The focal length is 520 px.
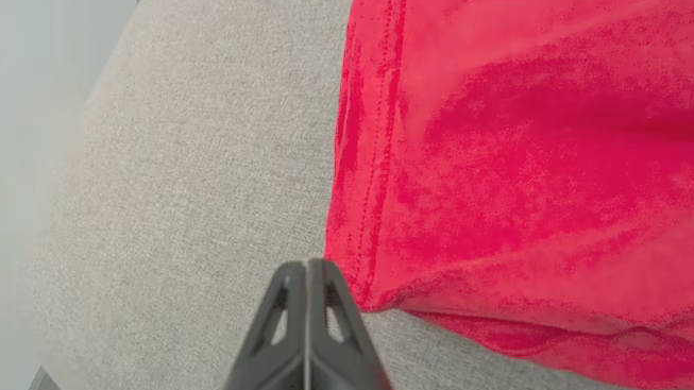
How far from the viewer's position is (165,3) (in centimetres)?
49.9

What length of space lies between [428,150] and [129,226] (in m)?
0.258

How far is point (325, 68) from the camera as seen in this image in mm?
297

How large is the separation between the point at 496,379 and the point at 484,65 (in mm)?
101

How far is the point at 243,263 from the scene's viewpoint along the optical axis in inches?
10.56

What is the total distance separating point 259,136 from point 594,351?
216 millimetres

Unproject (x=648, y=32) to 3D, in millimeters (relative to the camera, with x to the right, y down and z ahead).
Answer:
(75, -40, 142)

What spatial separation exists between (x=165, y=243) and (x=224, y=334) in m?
0.090

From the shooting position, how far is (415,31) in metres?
0.190

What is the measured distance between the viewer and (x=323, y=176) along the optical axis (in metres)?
0.260

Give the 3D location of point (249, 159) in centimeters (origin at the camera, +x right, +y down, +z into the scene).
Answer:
(-5.6, -2.0, 30.0)

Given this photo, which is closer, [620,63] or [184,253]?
[620,63]

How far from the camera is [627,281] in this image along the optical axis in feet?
0.421

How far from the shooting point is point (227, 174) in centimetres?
30.8

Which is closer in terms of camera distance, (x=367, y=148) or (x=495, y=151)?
(x=495, y=151)

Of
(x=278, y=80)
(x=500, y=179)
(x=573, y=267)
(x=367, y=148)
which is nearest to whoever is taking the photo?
(x=573, y=267)

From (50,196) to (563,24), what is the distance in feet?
1.501

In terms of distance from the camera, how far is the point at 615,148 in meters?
0.149

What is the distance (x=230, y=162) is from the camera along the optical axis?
12.25 inches

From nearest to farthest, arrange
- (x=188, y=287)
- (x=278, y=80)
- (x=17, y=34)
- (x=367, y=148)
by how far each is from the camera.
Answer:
1. (x=367, y=148)
2. (x=188, y=287)
3. (x=278, y=80)
4. (x=17, y=34)

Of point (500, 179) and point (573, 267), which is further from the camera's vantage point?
point (500, 179)

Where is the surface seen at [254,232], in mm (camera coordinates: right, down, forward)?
(-49, 20, 273)

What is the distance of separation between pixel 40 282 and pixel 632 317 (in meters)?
0.432
